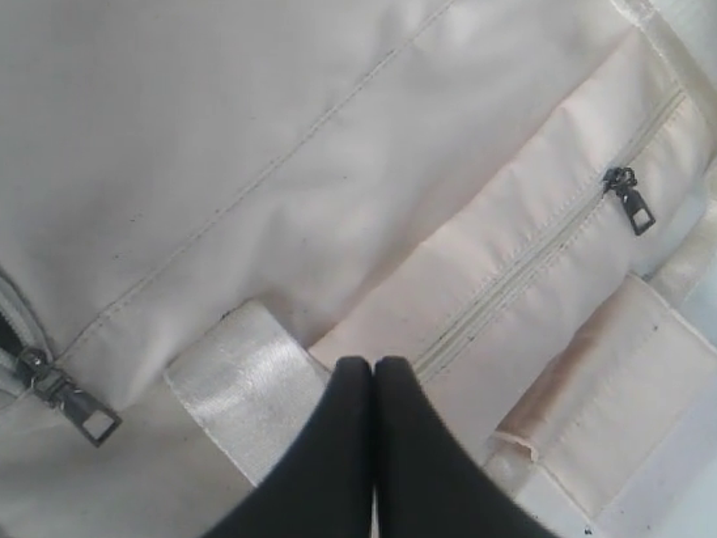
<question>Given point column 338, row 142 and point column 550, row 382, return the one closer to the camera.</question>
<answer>point column 338, row 142</answer>
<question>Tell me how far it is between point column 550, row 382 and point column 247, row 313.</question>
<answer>149 mm</answer>
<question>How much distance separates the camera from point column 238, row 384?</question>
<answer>212 mm</answer>
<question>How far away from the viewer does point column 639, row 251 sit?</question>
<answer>296 mm</answer>
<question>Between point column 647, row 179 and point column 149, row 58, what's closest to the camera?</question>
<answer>point column 149, row 58</answer>
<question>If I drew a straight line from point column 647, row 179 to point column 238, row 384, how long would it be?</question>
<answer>198 mm</answer>
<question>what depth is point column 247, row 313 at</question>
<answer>223 mm</answer>
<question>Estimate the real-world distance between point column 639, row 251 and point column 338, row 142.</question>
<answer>150 mm</answer>
